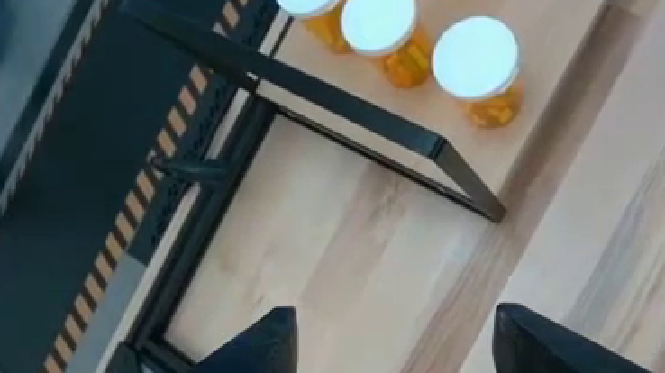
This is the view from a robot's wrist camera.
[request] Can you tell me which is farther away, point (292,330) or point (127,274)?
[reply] point (127,274)
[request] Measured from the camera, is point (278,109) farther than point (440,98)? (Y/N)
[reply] Y
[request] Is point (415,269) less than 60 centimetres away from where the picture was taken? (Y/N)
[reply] Y
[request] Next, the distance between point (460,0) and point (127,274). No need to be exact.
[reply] approximately 136 centimetres
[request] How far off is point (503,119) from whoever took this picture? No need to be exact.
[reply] approximately 36 centimetres
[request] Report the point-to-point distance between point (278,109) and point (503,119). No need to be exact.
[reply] approximately 18 centimetres
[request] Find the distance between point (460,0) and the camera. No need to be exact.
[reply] approximately 40 centimetres
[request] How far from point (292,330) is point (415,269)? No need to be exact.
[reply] approximately 33 centimetres
